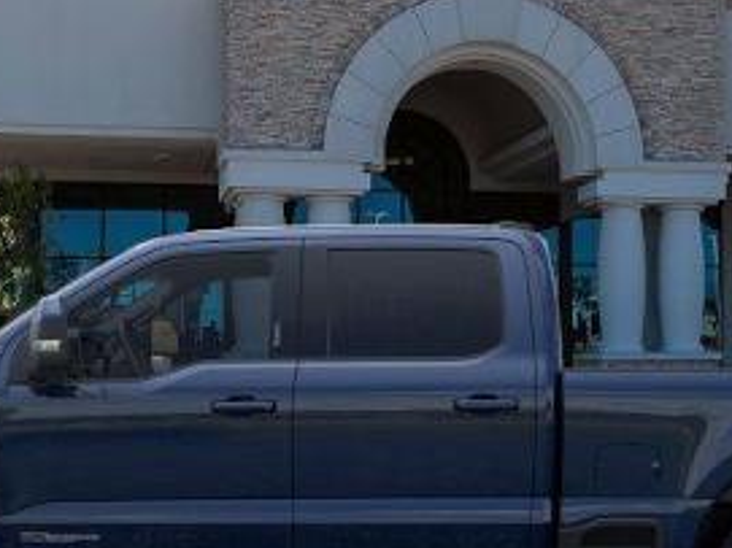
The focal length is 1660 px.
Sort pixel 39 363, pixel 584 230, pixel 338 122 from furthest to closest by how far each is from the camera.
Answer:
pixel 584 230 > pixel 338 122 > pixel 39 363

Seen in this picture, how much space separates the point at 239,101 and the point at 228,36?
1196mm

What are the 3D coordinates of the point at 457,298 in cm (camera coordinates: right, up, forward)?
(43, -11, 781)

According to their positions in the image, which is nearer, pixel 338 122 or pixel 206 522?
pixel 206 522

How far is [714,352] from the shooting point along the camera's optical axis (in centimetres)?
3630

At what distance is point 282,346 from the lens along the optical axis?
769cm

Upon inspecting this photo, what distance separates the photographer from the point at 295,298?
780cm

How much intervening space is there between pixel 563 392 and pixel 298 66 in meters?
21.9

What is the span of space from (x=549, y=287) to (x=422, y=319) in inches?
24.6

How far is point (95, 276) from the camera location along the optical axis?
7745 millimetres

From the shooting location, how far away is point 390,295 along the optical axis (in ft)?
25.7

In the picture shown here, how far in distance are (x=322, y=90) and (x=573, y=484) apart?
864 inches

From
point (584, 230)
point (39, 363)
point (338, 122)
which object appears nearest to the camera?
point (39, 363)

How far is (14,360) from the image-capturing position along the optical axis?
7610 millimetres

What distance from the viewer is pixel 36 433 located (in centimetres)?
754

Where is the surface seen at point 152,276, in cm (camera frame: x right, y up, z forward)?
(-99, -2, 781)

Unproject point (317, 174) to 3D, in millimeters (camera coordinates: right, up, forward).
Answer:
(-825, 1701, 28665)

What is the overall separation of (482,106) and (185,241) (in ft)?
93.6

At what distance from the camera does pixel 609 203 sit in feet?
98.6

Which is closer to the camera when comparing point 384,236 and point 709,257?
point 384,236

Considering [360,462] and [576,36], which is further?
[576,36]

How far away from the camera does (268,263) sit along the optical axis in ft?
25.9

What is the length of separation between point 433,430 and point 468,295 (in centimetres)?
72
